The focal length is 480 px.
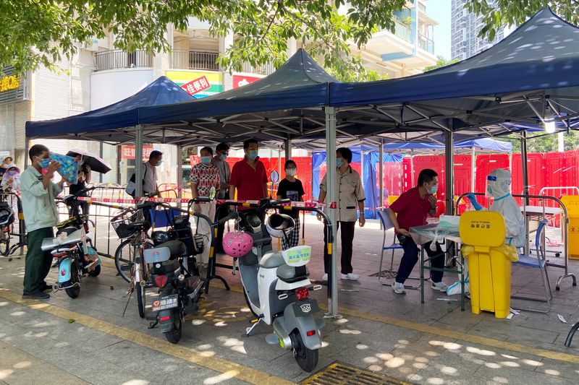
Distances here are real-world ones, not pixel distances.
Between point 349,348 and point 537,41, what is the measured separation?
11.0 feet

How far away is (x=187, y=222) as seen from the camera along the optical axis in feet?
17.3

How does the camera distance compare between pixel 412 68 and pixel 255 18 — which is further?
pixel 412 68

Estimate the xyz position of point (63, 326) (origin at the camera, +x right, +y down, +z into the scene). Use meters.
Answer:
(-2.18, 1.30, 4.65)

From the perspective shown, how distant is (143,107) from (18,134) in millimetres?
17204

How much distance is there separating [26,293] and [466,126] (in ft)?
21.2

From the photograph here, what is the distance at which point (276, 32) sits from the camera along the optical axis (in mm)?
11164

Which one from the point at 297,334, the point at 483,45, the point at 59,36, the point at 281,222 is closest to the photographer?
the point at 297,334

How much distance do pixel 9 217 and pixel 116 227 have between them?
14.4 ft

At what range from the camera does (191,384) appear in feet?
11.1

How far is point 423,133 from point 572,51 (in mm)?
4777

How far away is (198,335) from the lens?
4.38 meters

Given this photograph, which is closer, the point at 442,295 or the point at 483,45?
the point at 442,295

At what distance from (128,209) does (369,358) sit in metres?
3.14

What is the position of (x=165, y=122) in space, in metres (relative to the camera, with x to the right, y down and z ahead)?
(-1.58, -0.89, 6.14)

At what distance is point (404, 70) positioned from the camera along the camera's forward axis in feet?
107

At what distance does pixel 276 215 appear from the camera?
4512 mm

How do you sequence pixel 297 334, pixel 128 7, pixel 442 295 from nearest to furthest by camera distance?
pixel 297 334
pixel 442 295
pixel 128 7

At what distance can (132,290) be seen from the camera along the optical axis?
505 centimetres

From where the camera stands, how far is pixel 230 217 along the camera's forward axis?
15.3 ft

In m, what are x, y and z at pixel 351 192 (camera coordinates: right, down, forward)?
(0.83, 0.00, 6.43)

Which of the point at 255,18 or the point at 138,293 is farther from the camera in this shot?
the point at 255,18

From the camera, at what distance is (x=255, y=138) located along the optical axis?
9.77 m
